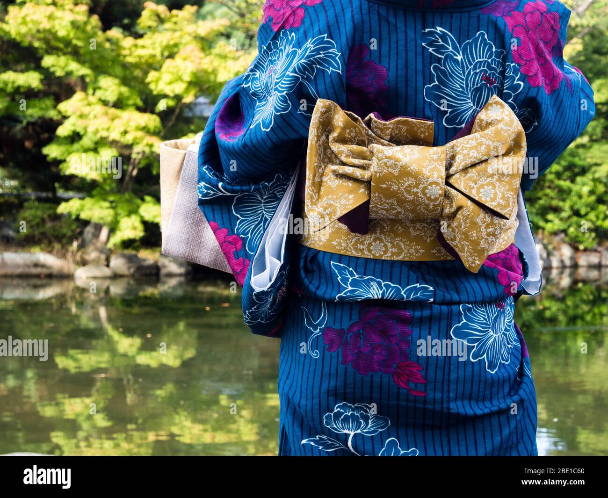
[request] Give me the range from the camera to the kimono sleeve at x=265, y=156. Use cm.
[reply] 143.8cm, roughly.
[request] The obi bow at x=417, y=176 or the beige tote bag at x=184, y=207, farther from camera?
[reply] Looks like the beige tote bag.
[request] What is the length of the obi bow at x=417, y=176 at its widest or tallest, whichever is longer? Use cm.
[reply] Roughly 27.2cm.
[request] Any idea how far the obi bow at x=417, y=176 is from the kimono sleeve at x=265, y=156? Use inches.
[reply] Estimated: 8.5in.
